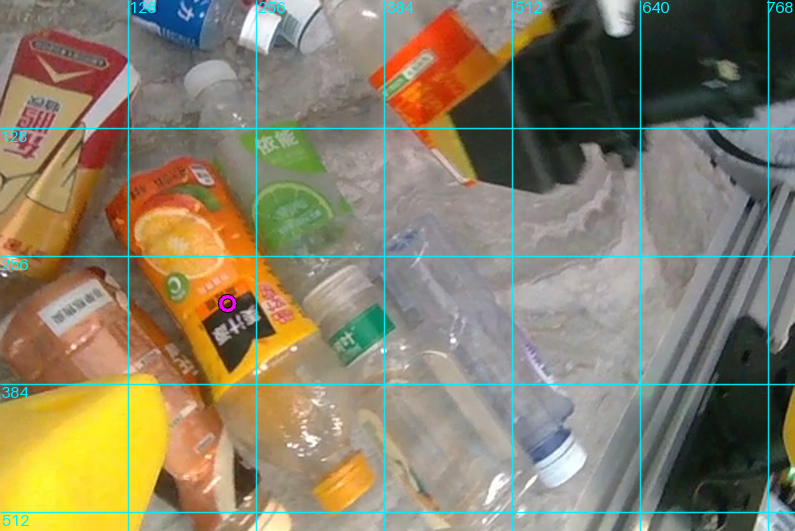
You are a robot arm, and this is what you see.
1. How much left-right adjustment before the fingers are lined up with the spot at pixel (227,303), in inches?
4.9 left
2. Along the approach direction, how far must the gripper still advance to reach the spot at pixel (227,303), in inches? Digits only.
7.4
